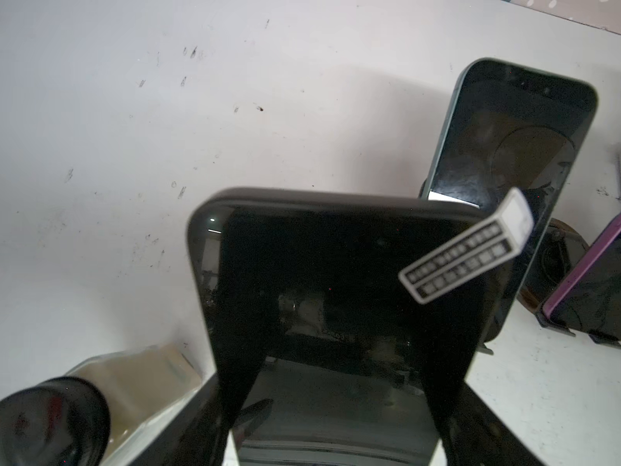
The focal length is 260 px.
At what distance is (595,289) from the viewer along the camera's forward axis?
0.552 feet

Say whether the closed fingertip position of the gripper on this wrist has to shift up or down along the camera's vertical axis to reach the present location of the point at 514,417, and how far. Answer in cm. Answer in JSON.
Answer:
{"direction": "down", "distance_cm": 9.0}

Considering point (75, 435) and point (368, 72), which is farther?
point (368, 72)

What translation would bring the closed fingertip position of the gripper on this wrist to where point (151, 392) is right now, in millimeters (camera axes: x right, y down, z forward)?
(-93, 32, 56)

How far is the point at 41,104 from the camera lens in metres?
0.27

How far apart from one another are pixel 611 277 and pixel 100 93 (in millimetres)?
457

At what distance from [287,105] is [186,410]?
26.3 centimetres

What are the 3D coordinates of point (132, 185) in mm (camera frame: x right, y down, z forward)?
(-159, -40, 249)

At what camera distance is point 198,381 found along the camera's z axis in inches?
7.99

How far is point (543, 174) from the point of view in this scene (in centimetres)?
13.0

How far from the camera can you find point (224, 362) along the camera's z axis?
76 millimetres

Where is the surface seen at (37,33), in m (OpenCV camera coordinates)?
(-0.283, -0.194, 0.294)

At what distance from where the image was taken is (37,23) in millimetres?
298

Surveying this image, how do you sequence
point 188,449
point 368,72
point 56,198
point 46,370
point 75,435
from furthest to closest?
point 368,72 > point 56,198 > point 46,370 > point 75,435 > point 188,449

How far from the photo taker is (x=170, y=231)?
23.8 cm

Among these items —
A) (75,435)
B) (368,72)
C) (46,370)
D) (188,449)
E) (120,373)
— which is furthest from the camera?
(368,72)

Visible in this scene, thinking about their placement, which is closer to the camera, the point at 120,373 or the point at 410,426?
the point at 410,426

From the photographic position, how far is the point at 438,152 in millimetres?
135

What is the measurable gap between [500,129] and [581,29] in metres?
0.39

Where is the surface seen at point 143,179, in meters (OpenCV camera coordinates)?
(-0.151, -0.046, 0.251)

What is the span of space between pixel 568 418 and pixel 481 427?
23.5 cm

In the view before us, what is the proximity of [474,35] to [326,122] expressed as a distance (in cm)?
23.1

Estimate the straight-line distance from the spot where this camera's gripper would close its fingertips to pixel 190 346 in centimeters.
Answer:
15.9

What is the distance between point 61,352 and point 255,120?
0.24 m

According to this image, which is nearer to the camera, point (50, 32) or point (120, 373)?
point (120, 373)

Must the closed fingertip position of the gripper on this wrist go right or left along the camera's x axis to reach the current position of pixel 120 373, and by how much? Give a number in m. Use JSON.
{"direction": "left", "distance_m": 0.101}

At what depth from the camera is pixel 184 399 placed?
18.2cm
